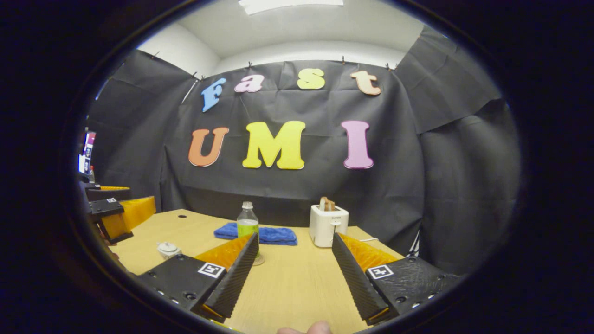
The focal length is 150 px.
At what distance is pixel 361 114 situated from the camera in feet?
2.586

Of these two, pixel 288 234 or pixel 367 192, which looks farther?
pixel 367 192

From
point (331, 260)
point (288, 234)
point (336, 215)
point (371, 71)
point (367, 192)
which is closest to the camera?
point (331, 260)

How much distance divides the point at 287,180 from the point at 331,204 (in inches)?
11.59

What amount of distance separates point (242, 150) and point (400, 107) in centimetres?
106.8

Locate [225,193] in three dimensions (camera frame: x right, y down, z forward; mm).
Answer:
(-431, 151, 795)

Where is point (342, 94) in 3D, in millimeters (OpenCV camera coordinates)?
(295, -581, 847)

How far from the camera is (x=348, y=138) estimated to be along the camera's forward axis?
76.8 cm

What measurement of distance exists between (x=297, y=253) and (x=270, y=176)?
0.477m

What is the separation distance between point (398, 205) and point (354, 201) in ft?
0.878

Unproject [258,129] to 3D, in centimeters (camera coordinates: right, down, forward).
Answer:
(-24.5, -28.6, 85.8)

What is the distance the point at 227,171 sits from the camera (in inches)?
32.55

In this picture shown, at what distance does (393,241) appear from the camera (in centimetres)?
64.2

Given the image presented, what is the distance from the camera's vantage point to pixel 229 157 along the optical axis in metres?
0.846

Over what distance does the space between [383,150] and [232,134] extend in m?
0.928

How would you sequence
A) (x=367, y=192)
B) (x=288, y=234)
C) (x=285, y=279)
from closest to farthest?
1. (x=285, y=279)
2. (x=288, y=234)
3. (x=367, y=192)

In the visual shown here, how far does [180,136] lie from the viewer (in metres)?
0.960

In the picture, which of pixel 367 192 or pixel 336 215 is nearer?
pixel 336 215

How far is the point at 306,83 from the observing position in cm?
91.2

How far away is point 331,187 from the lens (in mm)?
750

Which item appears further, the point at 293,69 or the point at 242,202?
the point at 293,69

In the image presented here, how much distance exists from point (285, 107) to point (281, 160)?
15.77 inches

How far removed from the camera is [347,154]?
759 mm
